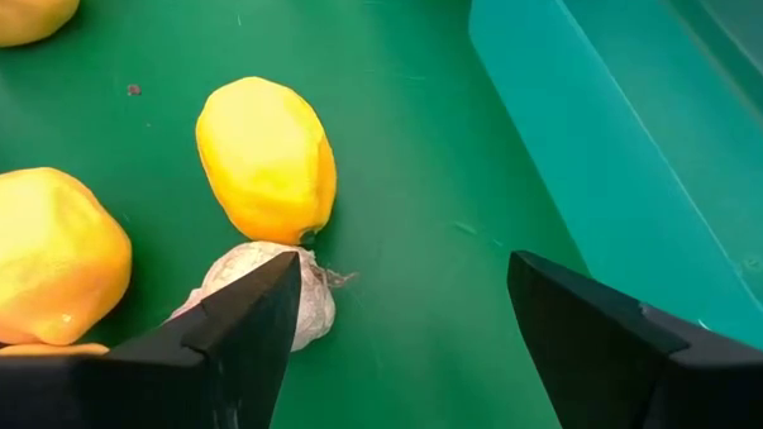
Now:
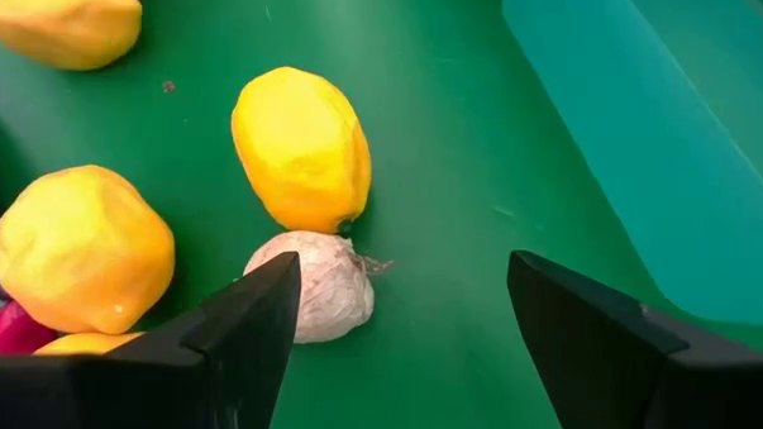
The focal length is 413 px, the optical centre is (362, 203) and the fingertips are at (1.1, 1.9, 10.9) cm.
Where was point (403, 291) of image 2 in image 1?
[365, 304]
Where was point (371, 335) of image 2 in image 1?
[332, 348]
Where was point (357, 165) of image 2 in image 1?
[322, 178]
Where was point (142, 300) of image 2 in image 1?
[94, 310]
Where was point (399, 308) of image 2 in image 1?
[361, 320]
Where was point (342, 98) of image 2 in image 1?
[310, 111]
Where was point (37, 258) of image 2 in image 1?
out of view
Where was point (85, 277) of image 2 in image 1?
[31, 285]
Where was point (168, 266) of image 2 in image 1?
[124, 274]
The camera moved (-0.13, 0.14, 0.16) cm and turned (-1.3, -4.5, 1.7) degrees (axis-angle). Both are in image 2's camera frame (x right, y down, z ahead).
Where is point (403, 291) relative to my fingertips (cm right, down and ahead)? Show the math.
Match in image 1: (365, 304)
Lens distortion: small
With the camera's turn undone = (365, 304) rotated by (1.3, 4.5, -1.7) degrees = (400, 294)
Disparity in x = 400 − 403 = -3 px, too small to triangulate
Estimated depth ≈ 17.2 cm
Right of the camera = (x − centre x) × depth / focal length = (403 − 362) × 17.2 / 413 = 1.7 cm
Down from the camera = (y − centre y) × depth / focal length = (291 − 203) × 17.2 / 413 = 3.7 cm
Offset = (right, down, depth) − fingertips = (1.7, 3.7, 17.2) − (1.1, 1.9, 10.9) = (0.6, 1.8, 6.3) cm
If I closed now, would that point be between the fingertips? no
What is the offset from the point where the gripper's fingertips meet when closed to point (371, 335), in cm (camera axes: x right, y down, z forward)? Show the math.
Match in image 1: (332, 348)
Lens distortion: small
With the camera's turn undone = (332, 348) rotated by (1.3, 4.5, -1.7) degrees = (369, 338)
Disparity in y = 338 − 335 = 3 px, too small to triangulate
Estimated depth ≈ 16.7 cm
Right of the camera = (x − centre x) × depth / focal length = (371 − 362) × 16.7 / 413 = 0.4 cm
Down from the camera = (y − centre y) × depth / focal length = (335 − 203) × 16.7 / 413 = 5.3 cm
Offset = (right, down, depth) − fingertips = (0.4, 5.3, 16.7) − (1.1, 1.9, 10.9) = (-0.7, 3.4, 5.8) cm
If I closed now, would that point be between the fingertips? no
